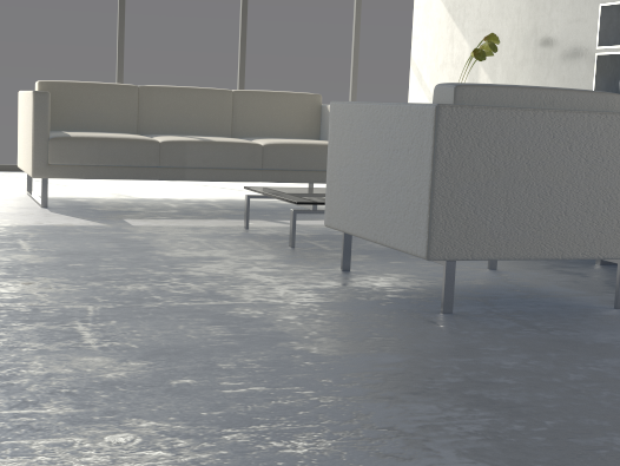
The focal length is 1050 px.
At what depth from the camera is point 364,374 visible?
2.27 m

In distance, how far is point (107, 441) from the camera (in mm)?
1734

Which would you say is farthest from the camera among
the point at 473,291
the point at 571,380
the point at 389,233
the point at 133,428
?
the point at 473,291

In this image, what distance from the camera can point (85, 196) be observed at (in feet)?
19.8

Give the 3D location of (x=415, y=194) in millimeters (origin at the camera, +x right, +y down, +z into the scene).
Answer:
(302, -111, 3012)

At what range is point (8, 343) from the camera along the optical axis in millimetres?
2378

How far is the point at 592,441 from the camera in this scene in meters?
1.88

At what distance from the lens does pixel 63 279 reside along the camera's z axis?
326 cm

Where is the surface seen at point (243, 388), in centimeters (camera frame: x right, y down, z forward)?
(-13, 31, 210)

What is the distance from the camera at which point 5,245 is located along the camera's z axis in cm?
391

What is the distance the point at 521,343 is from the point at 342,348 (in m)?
0.48

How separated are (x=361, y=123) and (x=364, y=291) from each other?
0.54 meters

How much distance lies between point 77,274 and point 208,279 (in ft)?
1.39

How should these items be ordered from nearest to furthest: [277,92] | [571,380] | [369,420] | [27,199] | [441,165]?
[369,420]
[571,380]
[441,165]
[27,199]
[277,92]

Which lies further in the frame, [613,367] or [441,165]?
[441,165]

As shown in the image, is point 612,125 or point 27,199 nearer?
point 612,125

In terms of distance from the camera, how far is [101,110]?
592 cm

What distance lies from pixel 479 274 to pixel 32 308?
1681 mm

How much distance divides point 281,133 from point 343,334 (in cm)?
377

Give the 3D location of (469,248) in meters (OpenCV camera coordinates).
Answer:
(0.45, 0.04, 2.99)

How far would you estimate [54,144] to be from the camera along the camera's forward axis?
527 centimetres

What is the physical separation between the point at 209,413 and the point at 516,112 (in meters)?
1.47

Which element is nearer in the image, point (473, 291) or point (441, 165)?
point (441, 165)
